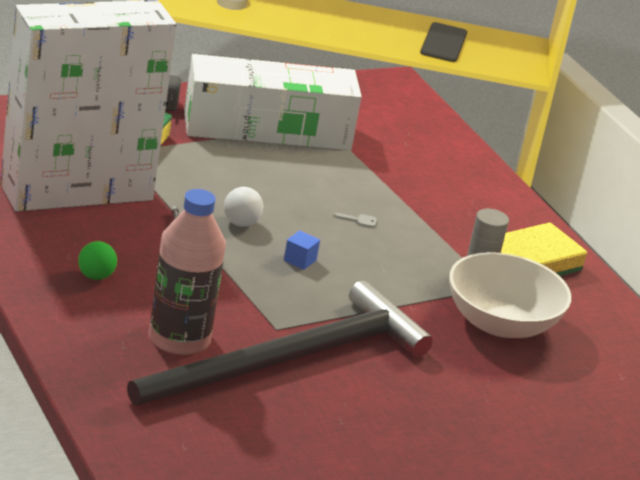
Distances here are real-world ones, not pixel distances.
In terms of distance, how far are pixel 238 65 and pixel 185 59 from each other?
6.218 ft

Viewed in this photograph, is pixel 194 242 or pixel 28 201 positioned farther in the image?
pixel 28 201

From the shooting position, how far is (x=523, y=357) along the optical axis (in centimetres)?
205.7

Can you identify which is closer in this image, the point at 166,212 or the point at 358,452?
the point at 358,452

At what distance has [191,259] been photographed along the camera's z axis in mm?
1905

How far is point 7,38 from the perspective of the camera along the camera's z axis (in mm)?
4191

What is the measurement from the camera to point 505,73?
3693 millimetres

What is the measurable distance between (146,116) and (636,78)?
8.412 ft

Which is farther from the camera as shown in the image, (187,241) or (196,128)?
(196,128)

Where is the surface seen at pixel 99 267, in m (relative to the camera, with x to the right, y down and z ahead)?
(-0.229, 0.029, 2.030)

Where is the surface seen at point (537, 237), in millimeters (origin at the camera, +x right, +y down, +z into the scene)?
(247, -3, 2225)

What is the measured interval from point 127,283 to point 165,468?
0.31 metres

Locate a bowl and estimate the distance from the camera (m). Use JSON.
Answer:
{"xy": [508, 294], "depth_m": 2.142}

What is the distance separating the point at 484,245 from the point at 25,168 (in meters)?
0.51

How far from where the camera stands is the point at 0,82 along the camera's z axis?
4.02 meters

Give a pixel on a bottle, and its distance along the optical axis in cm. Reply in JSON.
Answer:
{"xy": [188, 278], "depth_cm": 191.6}

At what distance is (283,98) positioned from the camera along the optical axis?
2.34 meters

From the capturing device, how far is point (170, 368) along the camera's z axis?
1.94 m

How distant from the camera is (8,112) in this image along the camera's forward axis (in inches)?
83.98
